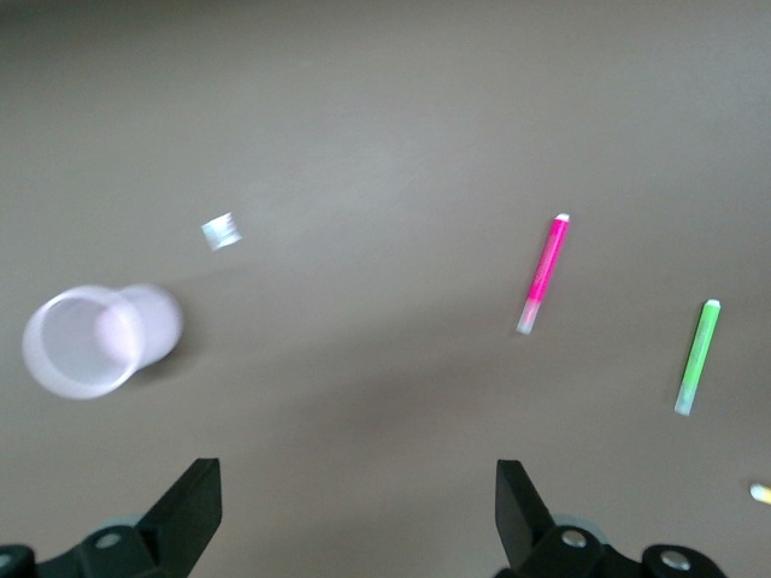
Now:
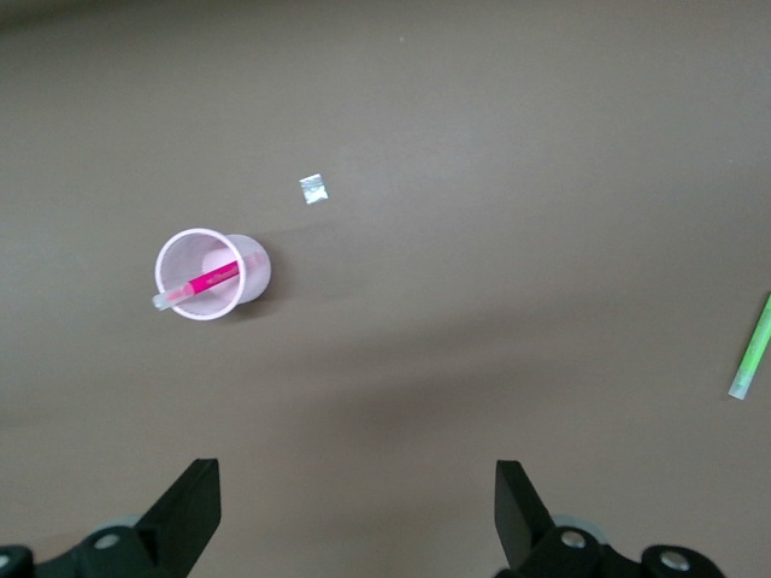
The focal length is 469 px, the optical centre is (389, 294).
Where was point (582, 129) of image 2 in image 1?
[504, 150]
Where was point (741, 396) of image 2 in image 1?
[686, 412]
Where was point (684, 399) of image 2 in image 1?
[632, 419]
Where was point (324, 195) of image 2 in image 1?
[235, 237]
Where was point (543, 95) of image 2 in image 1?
[462, 117]
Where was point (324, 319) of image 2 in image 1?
[246, 373]
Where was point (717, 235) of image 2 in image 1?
[648, 250]
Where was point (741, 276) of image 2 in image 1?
[674, 289]
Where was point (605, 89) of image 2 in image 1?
[523, 108]
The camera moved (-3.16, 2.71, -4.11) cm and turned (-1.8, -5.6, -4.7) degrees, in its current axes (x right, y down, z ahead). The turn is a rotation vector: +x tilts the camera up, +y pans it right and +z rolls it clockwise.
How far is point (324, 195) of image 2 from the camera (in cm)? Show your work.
Same point in image 1: (235, 237)
Lens distortion: small
Corrected for the turn = (235, 237) rotated by (1.8, 5.6, 4.7) degrees = (289, 213)
Shift in x = 289 − 324 = -35 px
Pixels from centre = 289 − 389 = -100 px
Depth = (focal length × move right − pixels from centre × move ahead) / shift = (469 × (-3.16) − (-100) × (-4.11)) / (-35) = (-1482.04 − 411) / (-35) = -1893.04 / (-35) = 54.1 cm
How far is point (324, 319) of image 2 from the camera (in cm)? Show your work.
Same point in image 1: (246, 373)
Lens distortion: small
Corrected for the turn = (246, 373) rotated by (1.8, 5.6, 4.7) degrees = (290, 346)
Shift in x = 290 − 324 = -34 px
Pixels from centre = 290 − 389 = -99 px
Depth = (focal length × move right − pixels from centre × move ahead) / shift = (469 × (-3.16) − (-99) × (-4.11)) / (-34) = (-1482.04 − 406.89) / (-34) = -1888.93 / (-34) = 55.6 cm
